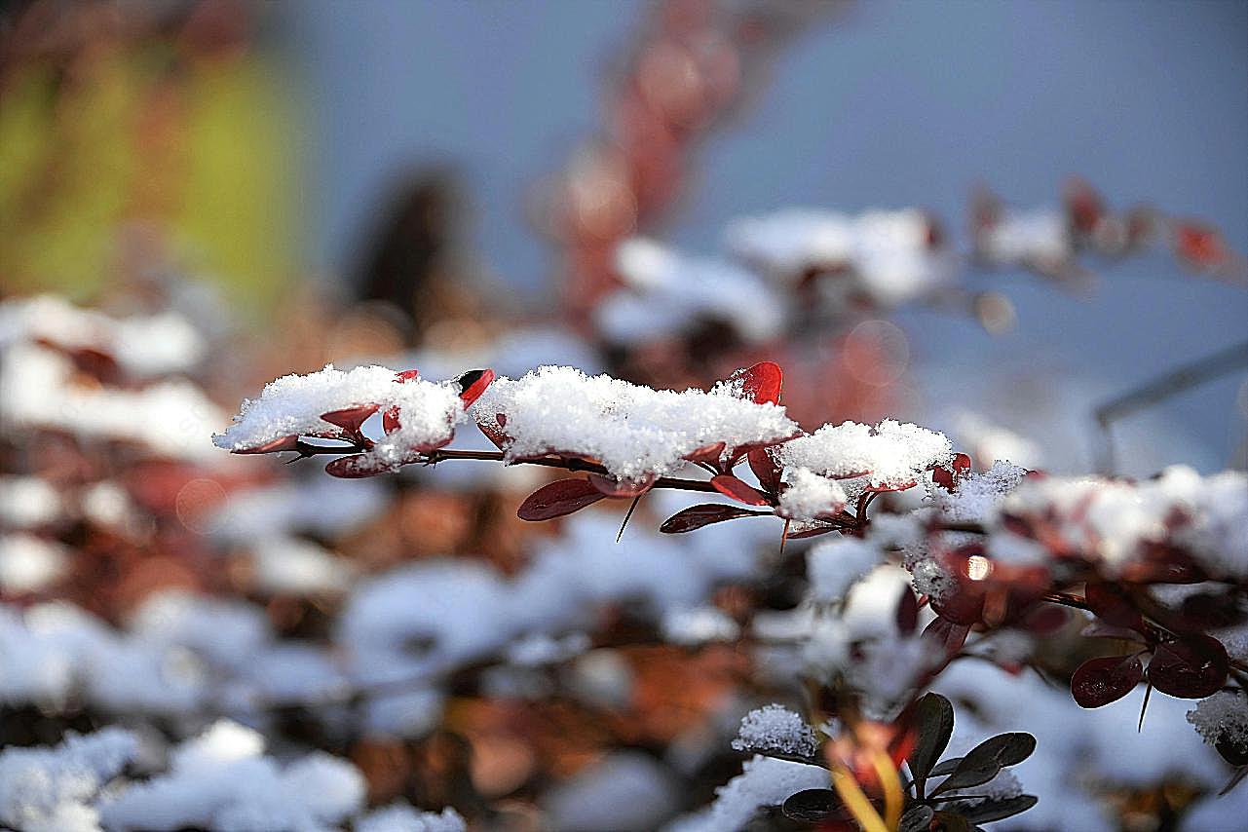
[request] Work out how far the snow crust @ (622, 419) is from the camera's viewpoint. Report lengths in mm. No need to be exact.
[reply] 267
[request] How far apart are the red leaf @ (704, 516) and the blurred red leaf @ (558, 499) in real space, point to point (mm)? No need to be exact.
[reply] 25
[request] Compute the norm of the vector from the snow crust @ (622, 419) to the spot at (994, 603). Report lengths in mm. No need to be exact.
[reply] 69
[request] What's the distance from my viewpoint to the blurred red leaf @ (558, 499) (mm)? No need to be exact.
[reply] 268
[request] camera to the red leaf @ (704, 516) distance pls
Report lengths in mm. No need to be exact.
[reply] 267
[request] I want to know how far the spot at (1044, 537) is from the spot at (1138, 512). Report lengths in mm. No need to be exact.
[reply] 14
